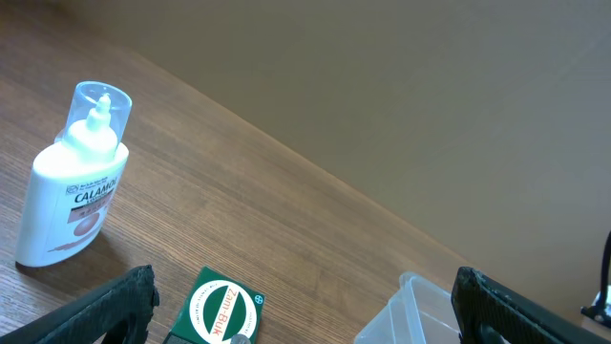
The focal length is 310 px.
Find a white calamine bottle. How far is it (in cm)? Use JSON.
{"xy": [77, 167], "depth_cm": 18.6}
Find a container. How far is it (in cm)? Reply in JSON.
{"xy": [416, 318], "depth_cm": 24.3}
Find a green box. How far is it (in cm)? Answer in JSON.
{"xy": [221, 310], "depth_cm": 23.9}
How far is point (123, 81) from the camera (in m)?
0.476
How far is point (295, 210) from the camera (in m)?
0.458
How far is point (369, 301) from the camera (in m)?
0.388
